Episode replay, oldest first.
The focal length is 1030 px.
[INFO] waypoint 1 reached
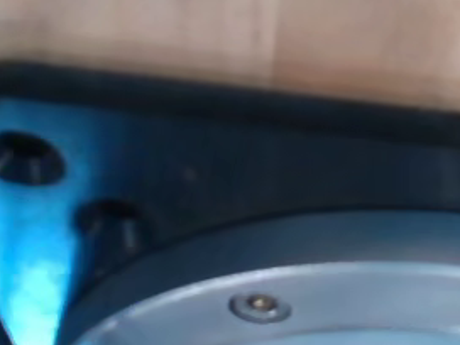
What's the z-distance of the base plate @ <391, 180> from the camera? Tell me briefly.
Approximately 139mm.
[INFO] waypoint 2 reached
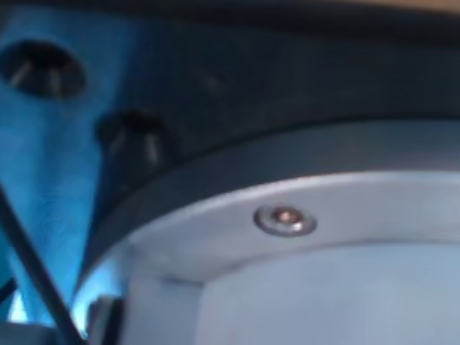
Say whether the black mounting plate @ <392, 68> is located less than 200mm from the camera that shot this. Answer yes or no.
Yes
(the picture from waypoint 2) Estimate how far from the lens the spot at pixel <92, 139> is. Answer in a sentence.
It's roughly 156mm from the lens.
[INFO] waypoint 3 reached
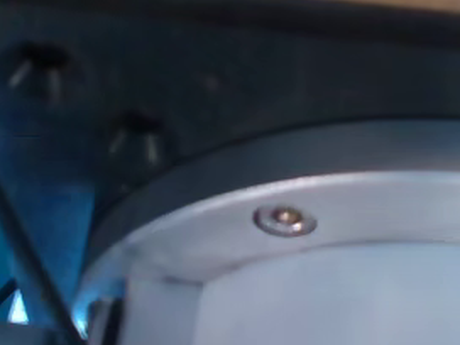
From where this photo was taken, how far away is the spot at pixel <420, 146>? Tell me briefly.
Depth: 125mm.
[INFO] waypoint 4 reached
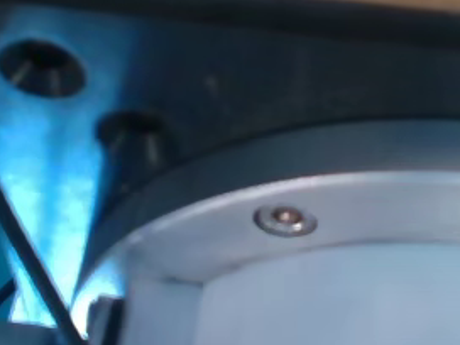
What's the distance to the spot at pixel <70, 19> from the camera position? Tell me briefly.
Estimated at 134mm.
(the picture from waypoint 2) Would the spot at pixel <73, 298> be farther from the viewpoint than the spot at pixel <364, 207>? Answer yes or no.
Yes
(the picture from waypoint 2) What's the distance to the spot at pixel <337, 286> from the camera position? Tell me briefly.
134mm, roughly.
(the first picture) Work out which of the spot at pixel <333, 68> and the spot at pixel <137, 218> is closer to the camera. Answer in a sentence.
The spot at pixel <333, 68> is in front.
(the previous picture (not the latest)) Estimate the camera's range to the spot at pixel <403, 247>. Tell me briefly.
Roughly 135mm.
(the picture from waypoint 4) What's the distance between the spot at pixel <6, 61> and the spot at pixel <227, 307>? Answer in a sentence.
It's about 46mm.
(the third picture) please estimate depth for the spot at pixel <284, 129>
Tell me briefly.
Roughly 133mm from the viewpoint.
